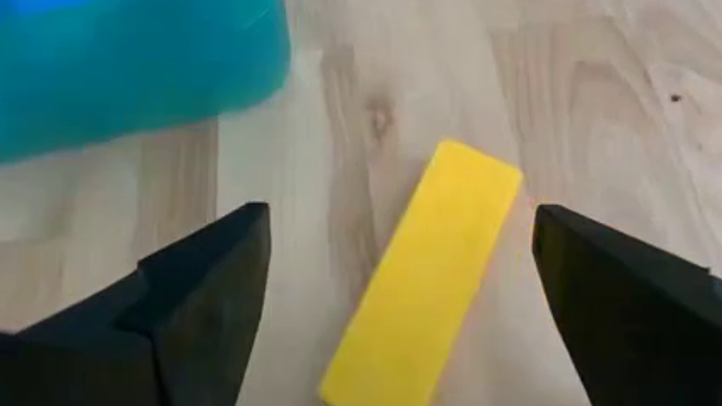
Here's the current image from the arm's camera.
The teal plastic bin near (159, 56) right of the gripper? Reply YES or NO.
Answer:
NO
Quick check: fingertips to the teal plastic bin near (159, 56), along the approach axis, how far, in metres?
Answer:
0.053 metres more.
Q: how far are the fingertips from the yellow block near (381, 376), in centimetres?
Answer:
approx 4.5 centimetres
